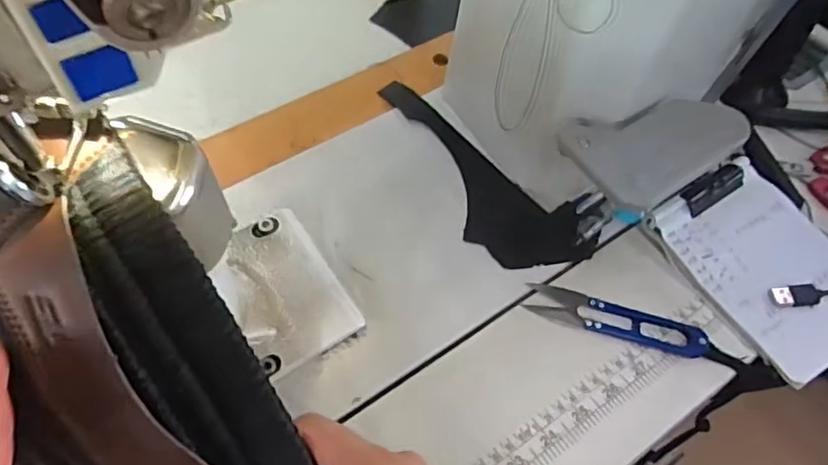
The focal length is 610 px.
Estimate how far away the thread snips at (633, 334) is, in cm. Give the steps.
Edge pixels: (528, 286), (708, 339)
Physical size ≈ 12.3 cm
Apparent size = sqrt((708 - 528)^2 + (339 - 286)^2) = 188 px
Distance = focal length * physical size / apparent size = 610 * 12.3 / 188 = 39.9 cm
